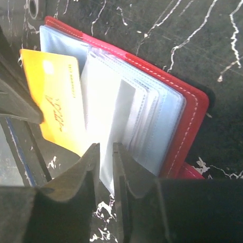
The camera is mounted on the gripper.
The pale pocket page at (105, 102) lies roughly 0.029 metres from the fingertips.
